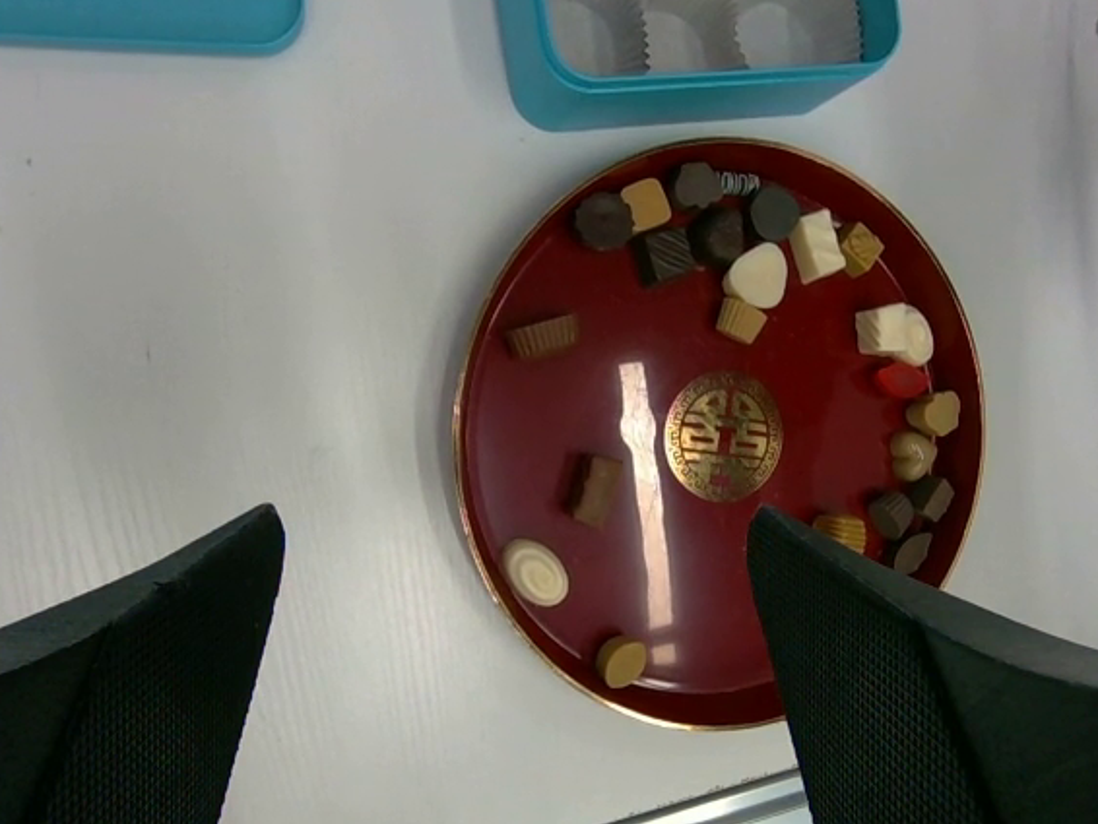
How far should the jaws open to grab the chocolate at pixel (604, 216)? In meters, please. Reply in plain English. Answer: Measured across, the chocolate at pixel (604, 216) comes to 0.028 m.
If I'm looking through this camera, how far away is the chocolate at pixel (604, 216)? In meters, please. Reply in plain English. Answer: The chocolate at pixel (604, 216) has a depth from the camera of 0.365 m.
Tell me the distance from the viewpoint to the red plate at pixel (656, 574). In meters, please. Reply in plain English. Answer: From where the picture was taken, the red plate at pixel (656, 574) is about 0.398 m away.
